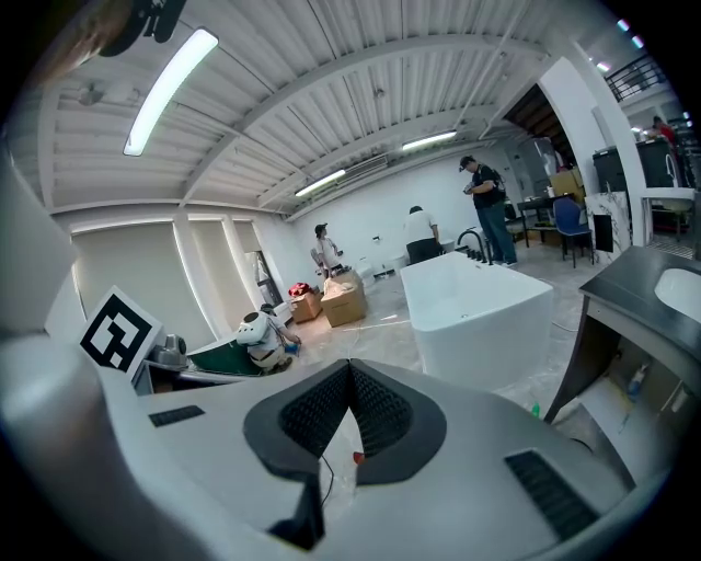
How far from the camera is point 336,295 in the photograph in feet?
8.05

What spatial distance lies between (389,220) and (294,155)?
2771mm

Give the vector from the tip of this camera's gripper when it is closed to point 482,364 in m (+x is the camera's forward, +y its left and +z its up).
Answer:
(0.548, -0.684, -0.383)

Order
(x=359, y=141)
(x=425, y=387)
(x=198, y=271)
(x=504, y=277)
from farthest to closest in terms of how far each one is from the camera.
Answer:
(x=359, y=141) → (x=198, y=271) → (x=504, y=277) → (x=425, y=387)

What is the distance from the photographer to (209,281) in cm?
215.1

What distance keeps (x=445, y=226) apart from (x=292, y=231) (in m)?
4.24

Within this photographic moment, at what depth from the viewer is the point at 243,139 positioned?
144.9cm

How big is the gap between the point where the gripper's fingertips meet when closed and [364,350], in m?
1.72

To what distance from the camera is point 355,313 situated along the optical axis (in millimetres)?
2444

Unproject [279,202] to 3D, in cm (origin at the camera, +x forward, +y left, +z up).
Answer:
(381.6, 179.1, 196.5)

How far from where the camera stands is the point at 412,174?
12.217 feet

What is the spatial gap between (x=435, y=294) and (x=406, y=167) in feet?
11.35

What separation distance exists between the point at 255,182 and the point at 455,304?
3758 mm

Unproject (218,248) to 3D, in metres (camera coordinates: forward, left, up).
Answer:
(2.496, 2.371, 0.557)

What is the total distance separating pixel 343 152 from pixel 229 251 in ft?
9.33

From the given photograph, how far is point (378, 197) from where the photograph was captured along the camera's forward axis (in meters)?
4.10

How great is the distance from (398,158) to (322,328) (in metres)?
4.37

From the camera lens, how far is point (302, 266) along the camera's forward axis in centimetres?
470.6

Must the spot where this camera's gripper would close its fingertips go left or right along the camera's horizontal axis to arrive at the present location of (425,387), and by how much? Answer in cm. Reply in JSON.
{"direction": "right", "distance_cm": 4.5}

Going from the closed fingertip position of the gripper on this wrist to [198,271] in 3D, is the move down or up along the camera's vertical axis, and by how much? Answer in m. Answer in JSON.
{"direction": "up", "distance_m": 0.172}

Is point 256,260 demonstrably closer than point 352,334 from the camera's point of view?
No

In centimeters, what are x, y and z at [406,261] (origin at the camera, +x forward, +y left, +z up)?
(382.4, -136.2, 42.4)

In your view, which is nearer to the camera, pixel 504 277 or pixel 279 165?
pixel 504 277

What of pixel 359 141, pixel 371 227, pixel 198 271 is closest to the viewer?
pixel 198 271

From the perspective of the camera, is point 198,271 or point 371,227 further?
point 371,227

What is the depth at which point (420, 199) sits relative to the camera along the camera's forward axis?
3.84 meters

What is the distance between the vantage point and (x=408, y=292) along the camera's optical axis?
1217mm
